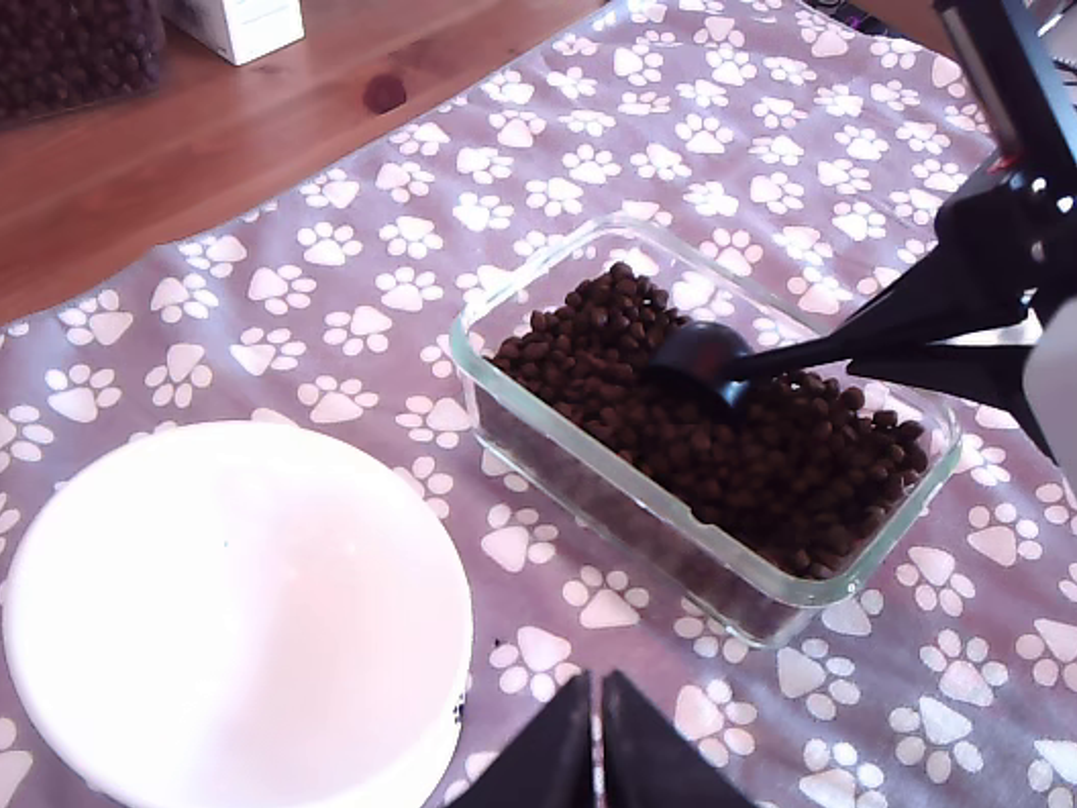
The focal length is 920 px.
> Width of the food bowl located at 239,613 please. Report lengths in inches.
5.9 inches
